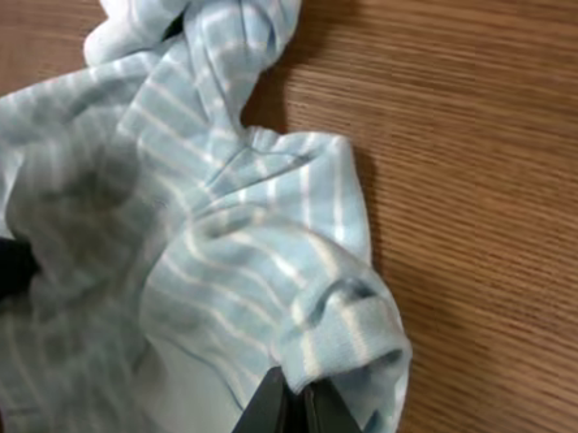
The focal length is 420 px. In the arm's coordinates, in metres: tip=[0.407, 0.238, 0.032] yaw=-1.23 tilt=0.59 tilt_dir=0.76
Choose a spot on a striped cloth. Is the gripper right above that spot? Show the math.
Striped cloth: pixel (188, 215)
Going straight down, the gripper lands at: (338, 356)
Error right in the picture ≈ -0.051 m
Error up in the picture ≈ 0.046 m
Picture right, in the arm's axes = (cos(yaw), sin(yaw)) = (cos(-1.23), sin(-1.23)) = (0.334, -0.942)
Picture up, in the arm's axes = (-sin(yaw), cos(yaw)) = (0.942, 0.334)
Move = error right × picture right + error up × picture up = -0.051 × (0.334, -0.942) + 0.046 × (0.942, 0.334) = (0.026, 0.063) m
Target = tip + move = (0.407, 0.238) + (0.026, 0.063) = (0.433, 0.301) m
Distance to move = √(0.026² + 0.063²) = 0.068 m
Lined up (within 0.02 m)? 0.068 ≥ 0.02, so no
